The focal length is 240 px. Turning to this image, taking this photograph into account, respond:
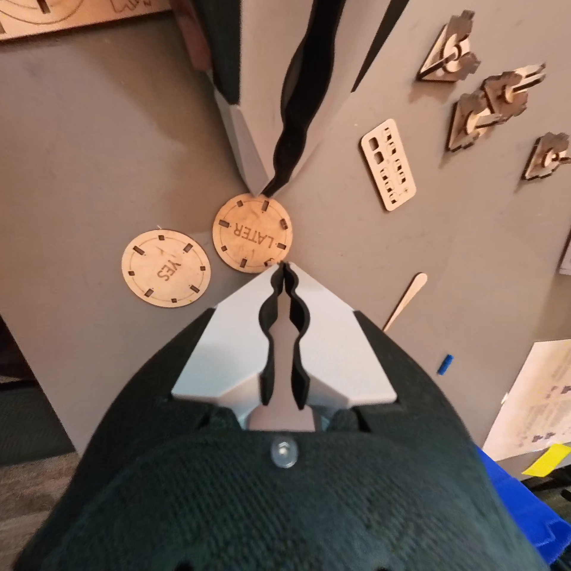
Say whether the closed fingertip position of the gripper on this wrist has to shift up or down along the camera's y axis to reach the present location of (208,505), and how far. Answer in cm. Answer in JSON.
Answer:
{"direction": "down", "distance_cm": 5.3}

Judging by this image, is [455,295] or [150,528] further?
[455,295]

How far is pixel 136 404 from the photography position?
0.062 m

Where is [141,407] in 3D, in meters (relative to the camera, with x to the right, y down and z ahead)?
(-0.037, 0.031, 0.061)

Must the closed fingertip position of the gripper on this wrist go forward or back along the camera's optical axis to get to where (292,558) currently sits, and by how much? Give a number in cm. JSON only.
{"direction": "back", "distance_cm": 11.5}

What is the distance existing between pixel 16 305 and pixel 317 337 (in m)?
0.186

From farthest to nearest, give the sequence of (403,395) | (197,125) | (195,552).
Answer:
(197,125)
(403,395)
(195,552)

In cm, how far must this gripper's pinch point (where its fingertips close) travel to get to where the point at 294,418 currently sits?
16.8

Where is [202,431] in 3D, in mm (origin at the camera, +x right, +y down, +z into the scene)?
(-20, 35, 57)

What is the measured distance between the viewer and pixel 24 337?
0.154 metres

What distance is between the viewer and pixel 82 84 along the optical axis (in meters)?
0.117

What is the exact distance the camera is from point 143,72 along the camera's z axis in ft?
0.394

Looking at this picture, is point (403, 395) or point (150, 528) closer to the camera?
point (150, 528)

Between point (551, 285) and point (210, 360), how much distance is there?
1.117ft

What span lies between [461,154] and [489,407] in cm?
31.3

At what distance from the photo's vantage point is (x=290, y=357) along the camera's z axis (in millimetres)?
208

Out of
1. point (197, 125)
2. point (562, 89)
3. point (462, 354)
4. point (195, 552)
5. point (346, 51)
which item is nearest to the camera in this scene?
point (195, 552)

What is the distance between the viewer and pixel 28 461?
0.250 m

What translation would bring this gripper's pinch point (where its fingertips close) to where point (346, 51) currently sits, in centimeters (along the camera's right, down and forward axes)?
(2.3, -7.3, -6.3)

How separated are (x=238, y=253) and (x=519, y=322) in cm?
30.2

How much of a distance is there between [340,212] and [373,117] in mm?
59

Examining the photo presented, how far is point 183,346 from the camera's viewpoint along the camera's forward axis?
0.079m

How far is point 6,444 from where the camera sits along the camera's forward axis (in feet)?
0.789

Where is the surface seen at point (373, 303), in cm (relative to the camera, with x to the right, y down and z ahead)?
(7.5, 1.6, 20.5)

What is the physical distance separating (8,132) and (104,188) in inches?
1.71

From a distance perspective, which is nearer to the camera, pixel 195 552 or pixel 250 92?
pixel 195 552

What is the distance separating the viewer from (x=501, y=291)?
0.232 metres
